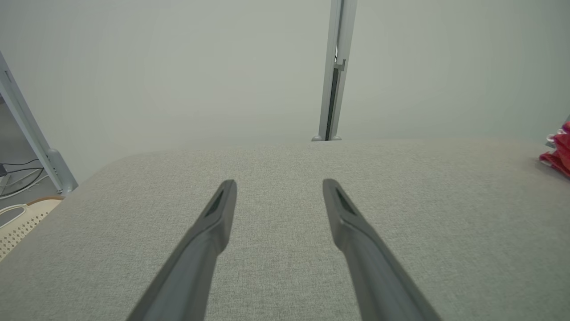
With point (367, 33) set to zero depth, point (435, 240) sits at -416 mm.
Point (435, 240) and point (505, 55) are 899 mm apart.
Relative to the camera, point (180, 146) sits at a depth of 788 mm.
